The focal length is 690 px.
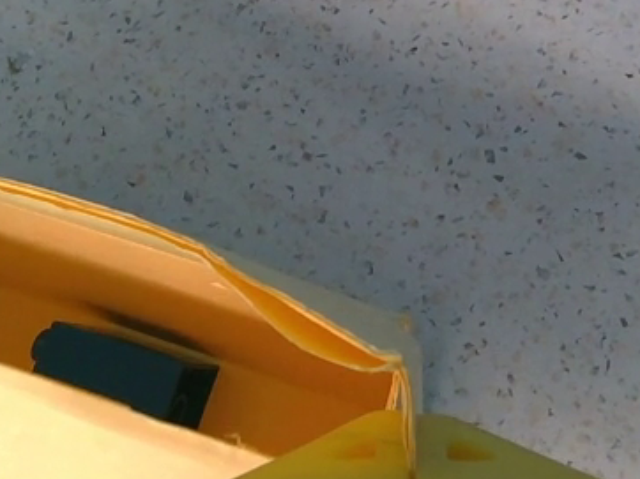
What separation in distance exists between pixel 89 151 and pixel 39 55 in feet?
0.138

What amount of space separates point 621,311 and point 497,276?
3.8 centimetres

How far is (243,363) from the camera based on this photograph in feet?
0.643

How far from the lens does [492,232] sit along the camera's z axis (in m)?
0.211

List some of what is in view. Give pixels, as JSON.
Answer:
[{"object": "small dark block", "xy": [128, 375]}]

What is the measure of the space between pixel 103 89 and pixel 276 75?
60 mm

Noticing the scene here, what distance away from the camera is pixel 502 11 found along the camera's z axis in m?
0.223

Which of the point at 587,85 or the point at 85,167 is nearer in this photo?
the point at 587,85

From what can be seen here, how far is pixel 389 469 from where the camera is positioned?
0.250ft

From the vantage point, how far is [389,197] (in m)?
0.218

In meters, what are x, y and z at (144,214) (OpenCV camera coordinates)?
(-0.056, -0.008, 0.232)

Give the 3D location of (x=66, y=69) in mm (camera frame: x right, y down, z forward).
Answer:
(-87, -59, 248)

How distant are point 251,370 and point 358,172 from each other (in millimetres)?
69

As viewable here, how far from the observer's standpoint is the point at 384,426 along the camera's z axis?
0.087 meters

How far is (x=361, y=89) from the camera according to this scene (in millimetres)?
227

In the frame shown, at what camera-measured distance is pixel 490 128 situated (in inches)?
8.53

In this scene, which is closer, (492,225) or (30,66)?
(492,225)
